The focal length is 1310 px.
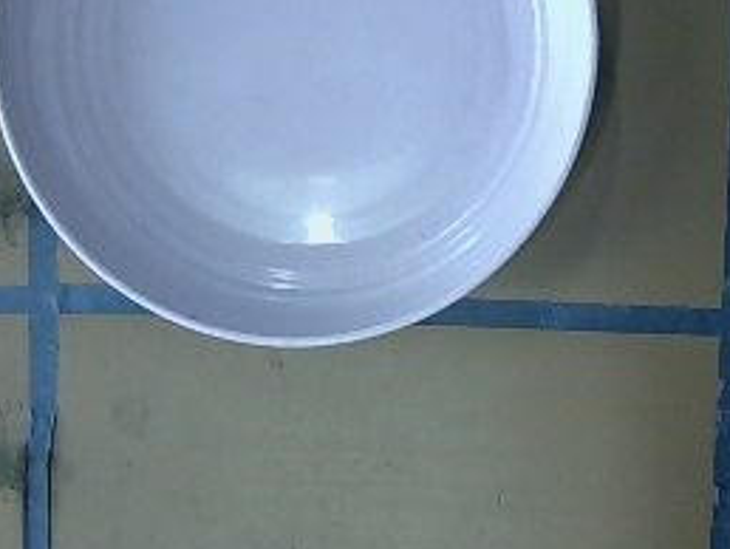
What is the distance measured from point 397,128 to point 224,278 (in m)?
0.077

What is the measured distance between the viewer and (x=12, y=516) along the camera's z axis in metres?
0.489

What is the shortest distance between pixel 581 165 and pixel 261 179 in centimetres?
10.9

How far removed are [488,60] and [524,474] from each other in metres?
0.143

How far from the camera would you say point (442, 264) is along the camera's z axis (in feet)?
1.431

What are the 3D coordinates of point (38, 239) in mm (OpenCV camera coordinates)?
(-111, -13, 476)

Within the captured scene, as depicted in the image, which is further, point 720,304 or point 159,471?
point 159,471

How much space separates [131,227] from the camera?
0.457 metres

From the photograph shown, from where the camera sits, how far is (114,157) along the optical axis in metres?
0.459

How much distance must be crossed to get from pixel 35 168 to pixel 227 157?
2.40 inches

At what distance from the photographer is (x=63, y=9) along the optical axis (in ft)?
1.481

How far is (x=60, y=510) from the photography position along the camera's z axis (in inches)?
19.13

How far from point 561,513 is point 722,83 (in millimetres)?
158

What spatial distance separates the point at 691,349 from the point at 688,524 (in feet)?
0.200

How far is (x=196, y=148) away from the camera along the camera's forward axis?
45.9cm

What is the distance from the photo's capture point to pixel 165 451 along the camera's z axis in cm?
47.6

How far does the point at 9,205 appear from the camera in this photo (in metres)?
0.476

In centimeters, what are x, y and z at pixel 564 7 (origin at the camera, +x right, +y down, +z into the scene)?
(6.4, -8.7, 41.8)

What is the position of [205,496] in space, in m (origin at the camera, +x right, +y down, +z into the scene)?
(-0.054, 0.077, 0.476)
